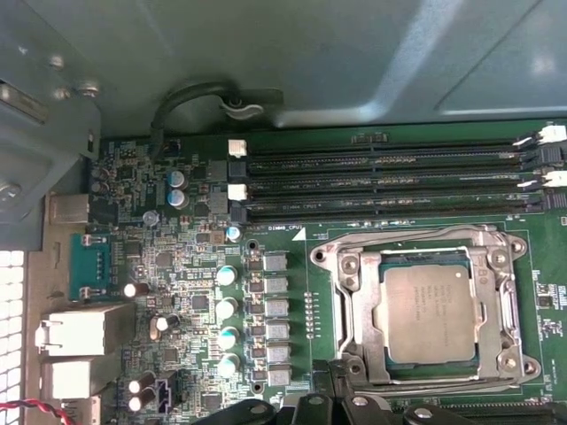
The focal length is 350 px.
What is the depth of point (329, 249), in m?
0.167
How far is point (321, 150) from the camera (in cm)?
17.1
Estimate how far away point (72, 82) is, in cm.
11.9
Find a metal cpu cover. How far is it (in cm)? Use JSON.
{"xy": [438, 307], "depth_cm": 15.7}
